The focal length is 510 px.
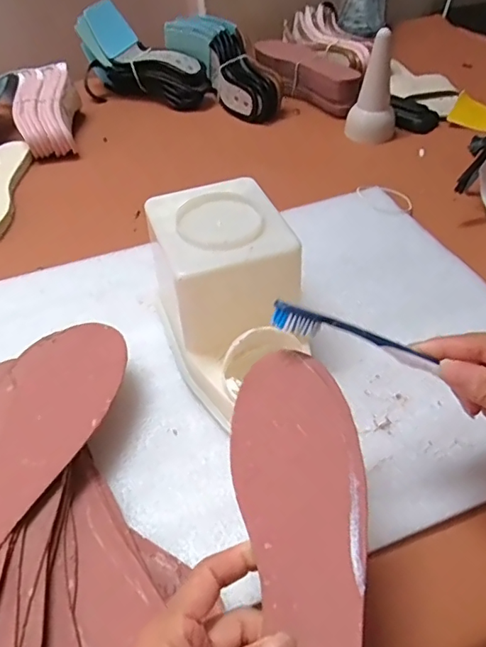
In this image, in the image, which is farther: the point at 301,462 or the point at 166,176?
the point at 166,176

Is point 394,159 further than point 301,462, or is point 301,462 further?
point 394,159

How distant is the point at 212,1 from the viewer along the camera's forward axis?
96.6cm

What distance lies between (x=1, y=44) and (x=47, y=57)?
0.07 m

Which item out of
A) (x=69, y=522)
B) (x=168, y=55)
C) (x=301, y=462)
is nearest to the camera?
(x=301, y=462)

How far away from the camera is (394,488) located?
361mm

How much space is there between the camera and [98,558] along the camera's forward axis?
0.32 meters

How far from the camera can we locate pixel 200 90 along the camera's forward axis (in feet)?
2.63

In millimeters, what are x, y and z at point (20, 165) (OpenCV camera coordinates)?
(-304, -216, 695)

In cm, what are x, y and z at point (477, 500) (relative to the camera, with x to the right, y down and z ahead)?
(16.0, 12.1, 35.4)

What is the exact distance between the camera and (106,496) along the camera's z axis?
353 mm

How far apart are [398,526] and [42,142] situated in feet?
2.08

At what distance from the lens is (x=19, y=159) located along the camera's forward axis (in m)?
0.70

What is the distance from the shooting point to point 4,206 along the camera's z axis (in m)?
0.63

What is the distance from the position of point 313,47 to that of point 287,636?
83.3cm

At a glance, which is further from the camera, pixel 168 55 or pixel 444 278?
pixel 168 55

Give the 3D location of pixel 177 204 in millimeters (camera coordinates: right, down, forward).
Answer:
(-53, -97, 416)

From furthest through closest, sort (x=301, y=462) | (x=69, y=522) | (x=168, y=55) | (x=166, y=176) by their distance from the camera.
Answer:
1. (x=168, y=55)
2. (x=166, y=176)
3. (x=69, y=522)
4. (x=301, y=462)

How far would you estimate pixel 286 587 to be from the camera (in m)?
0.26

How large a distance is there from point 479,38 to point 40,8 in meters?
0.76

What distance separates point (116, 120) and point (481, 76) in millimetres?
593

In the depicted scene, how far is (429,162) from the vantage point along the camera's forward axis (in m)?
0.69

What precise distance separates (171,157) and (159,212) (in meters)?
0.33
